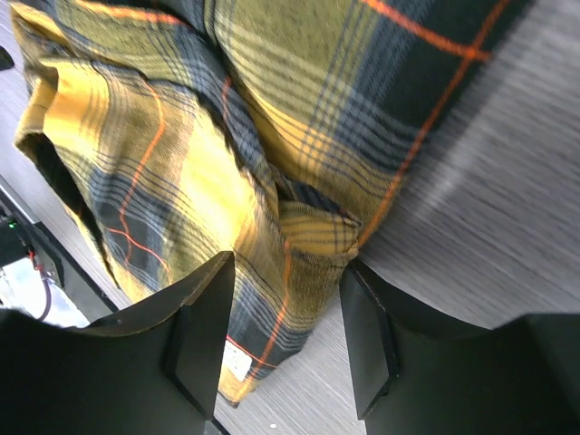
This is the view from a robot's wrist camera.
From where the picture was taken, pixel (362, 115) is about 11.7 centimetres away.
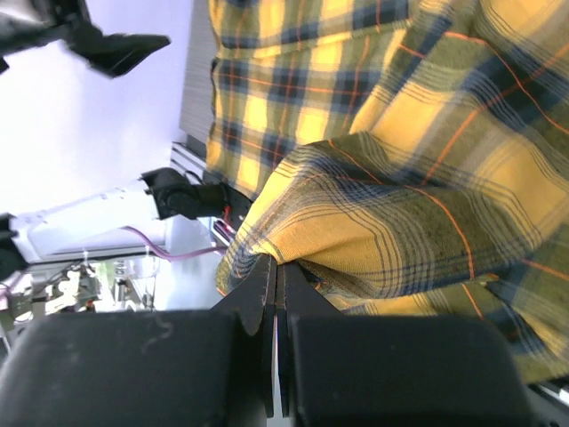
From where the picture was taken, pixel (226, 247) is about 69.2 centimetres away.
